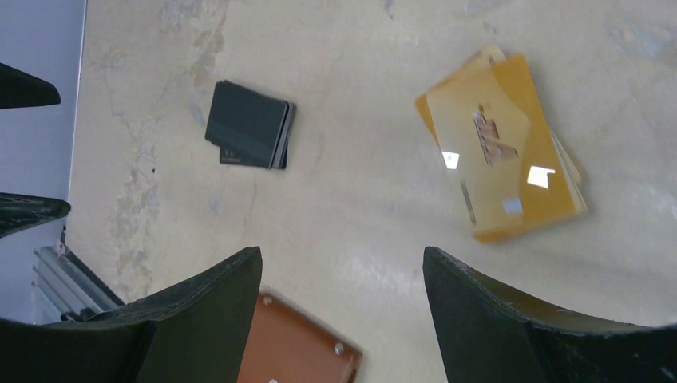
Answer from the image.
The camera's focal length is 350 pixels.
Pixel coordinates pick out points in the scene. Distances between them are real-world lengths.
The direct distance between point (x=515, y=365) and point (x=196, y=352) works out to 7.1 centimetres.
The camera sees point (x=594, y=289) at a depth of 17.3 centimetres.
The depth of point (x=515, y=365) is 6.7 centimetres.
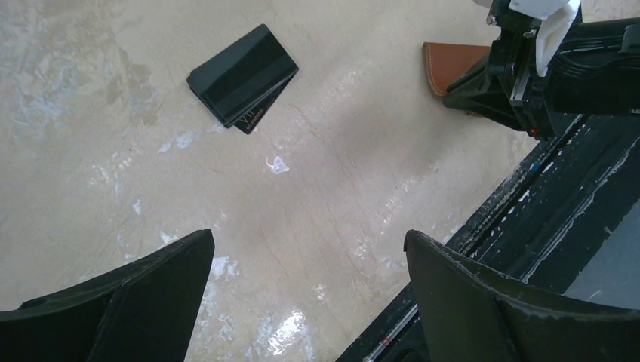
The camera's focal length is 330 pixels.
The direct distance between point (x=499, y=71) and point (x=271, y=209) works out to 21.9 centimetres.
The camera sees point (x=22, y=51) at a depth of 28.1 centimetres.
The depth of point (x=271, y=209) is 31.5 centimetres.
